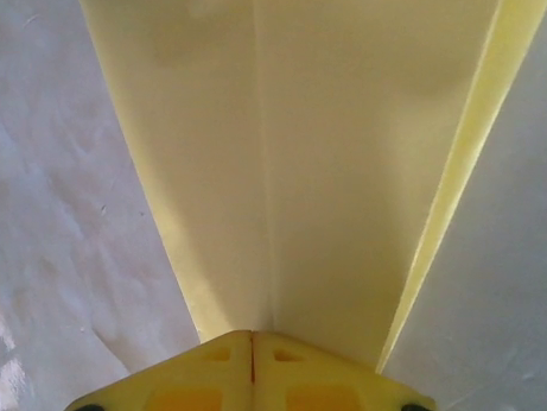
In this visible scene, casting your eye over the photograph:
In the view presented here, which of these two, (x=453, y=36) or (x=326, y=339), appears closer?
(x=453, y=36)

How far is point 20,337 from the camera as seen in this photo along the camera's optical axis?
0.17m

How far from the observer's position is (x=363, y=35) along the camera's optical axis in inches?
2.83

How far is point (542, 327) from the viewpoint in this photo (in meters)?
0.07

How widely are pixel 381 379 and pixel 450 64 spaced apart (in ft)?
0.15

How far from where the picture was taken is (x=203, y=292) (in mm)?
104

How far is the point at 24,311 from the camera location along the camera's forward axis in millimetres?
164

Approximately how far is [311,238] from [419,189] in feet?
0.07

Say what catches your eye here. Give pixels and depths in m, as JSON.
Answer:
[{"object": "yellow paper", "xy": [343, 127], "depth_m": 0.077}]

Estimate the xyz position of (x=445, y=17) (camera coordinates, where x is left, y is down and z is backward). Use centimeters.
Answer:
(-2.4, -2.6, -6.5)

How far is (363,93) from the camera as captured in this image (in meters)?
0.07

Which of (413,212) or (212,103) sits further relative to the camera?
(212,103)

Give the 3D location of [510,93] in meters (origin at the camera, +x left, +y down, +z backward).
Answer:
(-0.031, -0.015, -0.062)

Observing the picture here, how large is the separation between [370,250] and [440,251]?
11mm

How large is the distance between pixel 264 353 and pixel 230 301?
20 millimetres

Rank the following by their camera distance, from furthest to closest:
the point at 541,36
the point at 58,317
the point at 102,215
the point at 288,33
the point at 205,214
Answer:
the point at 58,317 > the point at 102,215 > the point at 205,214 > the point at 288,33 > the point at 541,36

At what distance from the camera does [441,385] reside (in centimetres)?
7.5

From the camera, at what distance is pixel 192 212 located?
0.10 metres
